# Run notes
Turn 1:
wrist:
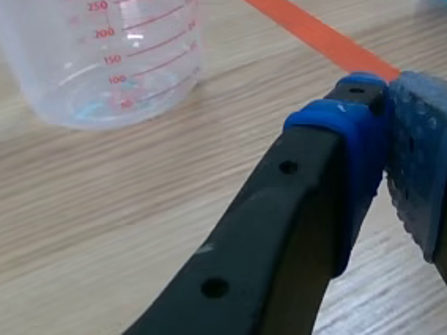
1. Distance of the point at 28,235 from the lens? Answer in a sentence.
The point at 28,235 appears at a camera distance of 216 millimeters.
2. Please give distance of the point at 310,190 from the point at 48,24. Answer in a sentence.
The distance from the point at 310,190 to the point at 48,24 is 151 millimeters.
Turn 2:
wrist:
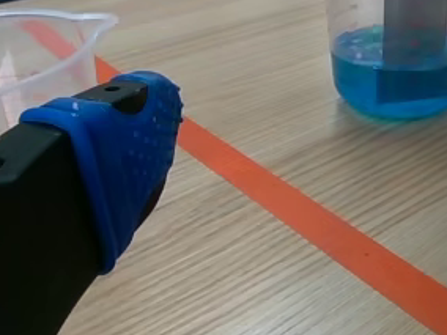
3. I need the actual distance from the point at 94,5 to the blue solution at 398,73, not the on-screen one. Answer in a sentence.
The segment joining the point at 94,5 and the blue solution at 398,73 has a length of 346 millimeters.
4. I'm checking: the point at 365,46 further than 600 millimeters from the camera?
nope
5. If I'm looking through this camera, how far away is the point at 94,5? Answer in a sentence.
The z-distance from the camera to the point at 94,5 is 574 millimeters.
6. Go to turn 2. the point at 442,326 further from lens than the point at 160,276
nope
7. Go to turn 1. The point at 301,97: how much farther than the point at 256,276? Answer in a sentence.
From the viewpoint, the point at 301,97 is farther than the point at 256,276 by approximately 181 millimeters.
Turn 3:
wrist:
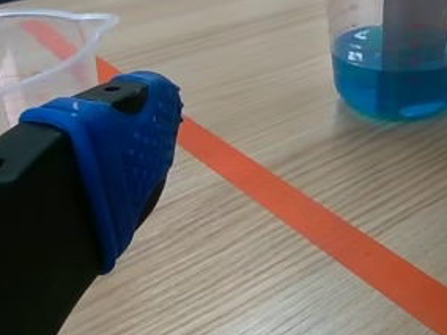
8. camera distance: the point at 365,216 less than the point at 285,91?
yep
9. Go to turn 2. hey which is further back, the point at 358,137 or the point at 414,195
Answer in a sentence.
Ranking the point at 358,137 and the point at 414,195 by depth, the farther comes out as the point at 358,137.
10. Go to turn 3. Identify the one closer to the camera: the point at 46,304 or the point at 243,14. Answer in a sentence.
Of the point at 46,304 and the point at 243,14, nearest the camera position is the point at 46,304.
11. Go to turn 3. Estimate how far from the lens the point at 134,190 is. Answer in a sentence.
The z-distance from the camera to the point at 134,190 is 111 millimeters.
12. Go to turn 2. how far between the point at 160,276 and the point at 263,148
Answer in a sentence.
The actual distance between the point at 160,276 and the point at 263,148 is close to 102 millimeters.
